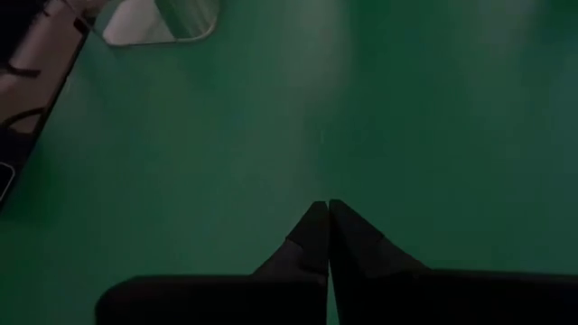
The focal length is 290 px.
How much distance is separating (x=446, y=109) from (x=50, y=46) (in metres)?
0.462

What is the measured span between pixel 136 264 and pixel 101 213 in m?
0.062

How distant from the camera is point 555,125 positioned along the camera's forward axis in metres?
0.217

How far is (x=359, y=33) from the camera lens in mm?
294

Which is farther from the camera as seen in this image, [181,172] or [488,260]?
[181,172]

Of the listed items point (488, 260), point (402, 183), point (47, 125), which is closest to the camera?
point (488, 260)

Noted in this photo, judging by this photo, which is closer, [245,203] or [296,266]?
[296,266]

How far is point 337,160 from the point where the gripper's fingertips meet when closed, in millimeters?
130

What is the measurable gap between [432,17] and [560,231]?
0.707 feet

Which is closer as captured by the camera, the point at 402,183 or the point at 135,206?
the point at 402,183

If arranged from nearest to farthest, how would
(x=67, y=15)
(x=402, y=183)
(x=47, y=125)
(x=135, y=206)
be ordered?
(x=402, y=183) < (x=135, y=206) < (x=47, y=125) < (x=67, y=15)

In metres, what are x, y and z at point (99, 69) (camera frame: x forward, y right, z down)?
(0.338, -0.222, -0.110)

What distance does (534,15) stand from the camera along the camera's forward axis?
266 millimetres

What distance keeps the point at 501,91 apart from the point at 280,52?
20.0 cm

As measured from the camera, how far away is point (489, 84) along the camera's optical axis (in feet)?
0.794

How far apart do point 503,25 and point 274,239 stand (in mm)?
280

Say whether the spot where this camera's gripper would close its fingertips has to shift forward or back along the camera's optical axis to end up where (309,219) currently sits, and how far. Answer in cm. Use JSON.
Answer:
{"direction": "back", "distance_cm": 2.0}

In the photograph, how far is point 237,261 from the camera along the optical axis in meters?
0.211

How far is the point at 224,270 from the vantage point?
0.210m

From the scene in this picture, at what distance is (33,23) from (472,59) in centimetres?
53.1

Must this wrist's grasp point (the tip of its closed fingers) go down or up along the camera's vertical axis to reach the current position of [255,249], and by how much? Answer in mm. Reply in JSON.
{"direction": "down", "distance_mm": 42}

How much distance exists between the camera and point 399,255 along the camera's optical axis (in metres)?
0.067

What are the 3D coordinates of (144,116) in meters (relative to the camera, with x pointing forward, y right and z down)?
(0.293, -0.146, -0.049)

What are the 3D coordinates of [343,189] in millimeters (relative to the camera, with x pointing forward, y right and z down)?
(222, 39, 18)

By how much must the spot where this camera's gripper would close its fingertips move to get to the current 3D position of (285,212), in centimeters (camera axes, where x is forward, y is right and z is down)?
(11.3, -1.5, 1.7)

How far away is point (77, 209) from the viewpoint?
0.255 metres

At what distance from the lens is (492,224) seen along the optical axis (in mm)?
193
